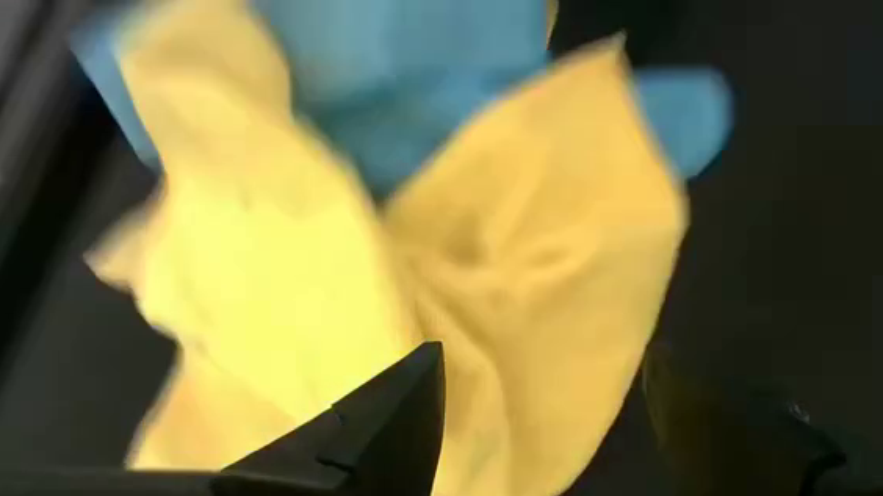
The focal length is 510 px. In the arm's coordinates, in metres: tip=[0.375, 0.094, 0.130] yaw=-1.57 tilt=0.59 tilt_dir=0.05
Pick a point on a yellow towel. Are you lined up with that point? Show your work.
Yellow towel: at (508, 263)
Spot straight below the gripper: (534, 391)
Gap right in the image ≈ -0.011 m
Gap up in the image ≈ 0.052 m
Image right, in the arm's axes = (cos(yaw), sin(yaw)) = (cos(-1.57), sin(-1.57)) = (0.001, -1.000)
Image up, in the arm's axes = (-sin(yaw), cos(yaw)) = (1.000, 0.001)
Move = gap right × image right + gap up × image up = -0.011 × (0.001, -1.000) + 0.052 × (1.000, 0.001) = (0.052, 0.011) m
Target = tip + move = (0.375, 0.094) + (0.052, 0.011) = (0.427, 0.105) m
Distance to move = √(0.052² + 0.011²) = 0.053 m
Lined up (within 0.02 m)? 0.053 ≥ 0.02, so no
